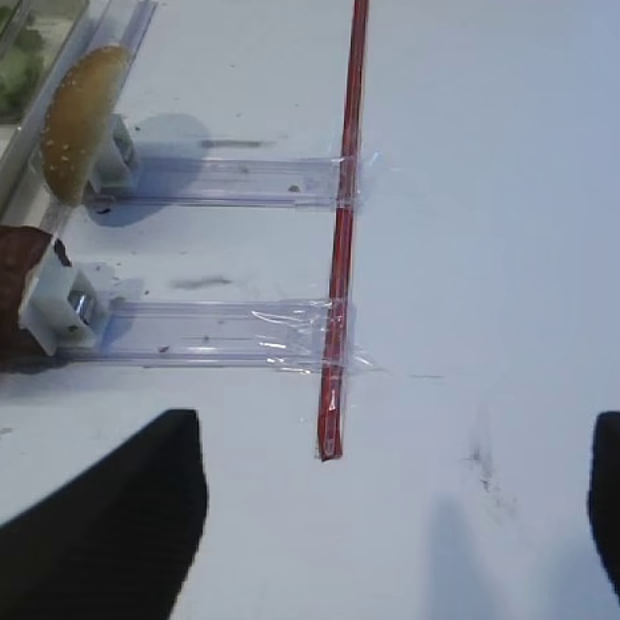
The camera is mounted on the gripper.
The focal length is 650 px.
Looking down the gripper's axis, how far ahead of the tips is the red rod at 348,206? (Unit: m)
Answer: Still 0.283 m.
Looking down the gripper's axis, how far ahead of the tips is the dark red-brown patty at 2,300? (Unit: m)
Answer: Still 0.163 m.
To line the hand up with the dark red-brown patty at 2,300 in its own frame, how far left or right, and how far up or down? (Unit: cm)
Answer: Move 17.0 cm to the left and 3.8 cm down.
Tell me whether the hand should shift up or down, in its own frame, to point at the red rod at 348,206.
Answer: For pointing at the red rod at 348,206, the required vertical shift in gripper coordinates is down.
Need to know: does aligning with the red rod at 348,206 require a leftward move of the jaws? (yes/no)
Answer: Yes.
